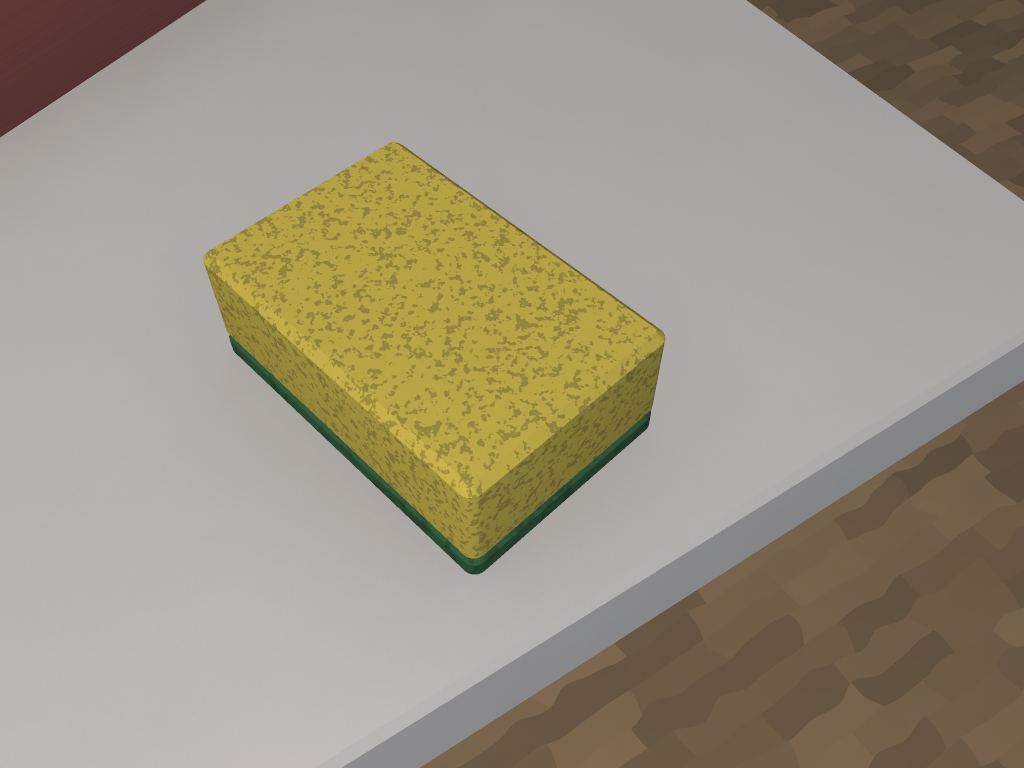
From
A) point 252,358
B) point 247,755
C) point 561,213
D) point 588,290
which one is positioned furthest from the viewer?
point 561,213

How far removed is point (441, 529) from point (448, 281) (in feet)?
0.167

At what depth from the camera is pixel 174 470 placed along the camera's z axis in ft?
0.733

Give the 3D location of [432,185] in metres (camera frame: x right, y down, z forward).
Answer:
(-0.018, -0.045, 0.231)

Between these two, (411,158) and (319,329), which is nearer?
(319,329)

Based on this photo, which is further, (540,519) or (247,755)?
(540,519)

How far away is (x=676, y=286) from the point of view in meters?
0.257

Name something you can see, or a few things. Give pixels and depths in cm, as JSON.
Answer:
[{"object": "sponge", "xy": [438, 349], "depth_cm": 20.2}]

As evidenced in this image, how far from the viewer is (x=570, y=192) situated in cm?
27.8

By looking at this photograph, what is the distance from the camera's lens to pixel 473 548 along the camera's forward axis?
0.651ft

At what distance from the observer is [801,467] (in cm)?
22.5

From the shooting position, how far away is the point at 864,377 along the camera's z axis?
0.240 metres

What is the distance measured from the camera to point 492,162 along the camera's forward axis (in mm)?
285

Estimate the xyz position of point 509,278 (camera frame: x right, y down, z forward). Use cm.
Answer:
(-0.1, -2.2, 21.3)

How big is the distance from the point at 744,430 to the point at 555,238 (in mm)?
73

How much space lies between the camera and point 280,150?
11.33 inches

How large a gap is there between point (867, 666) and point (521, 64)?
2.398 ft

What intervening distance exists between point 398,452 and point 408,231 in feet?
0.173
